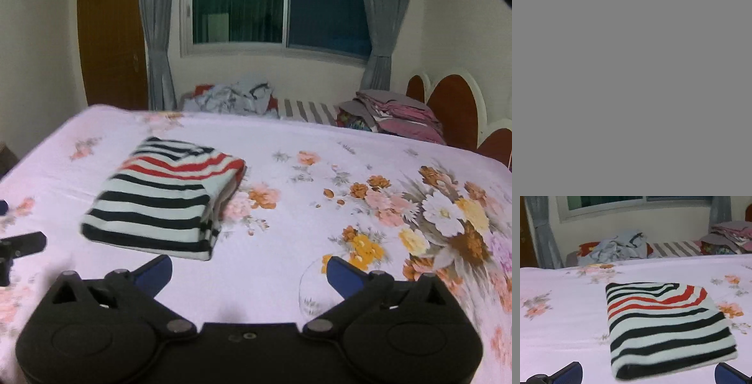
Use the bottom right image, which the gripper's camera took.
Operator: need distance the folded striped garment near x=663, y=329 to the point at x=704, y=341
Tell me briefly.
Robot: approx 74 mm
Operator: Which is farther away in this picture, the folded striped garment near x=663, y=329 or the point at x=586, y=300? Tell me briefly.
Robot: The point at x=586, y=300 is more distant.
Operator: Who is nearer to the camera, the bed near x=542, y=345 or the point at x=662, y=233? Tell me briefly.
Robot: the bed near x=542, y=345
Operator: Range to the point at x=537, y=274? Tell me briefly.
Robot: 721 mm from the camera.
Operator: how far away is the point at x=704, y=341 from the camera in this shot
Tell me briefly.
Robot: 317 mm, roughly.
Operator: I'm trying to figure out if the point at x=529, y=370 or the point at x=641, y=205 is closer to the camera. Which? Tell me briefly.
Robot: Going with the point at x=529, y=370.
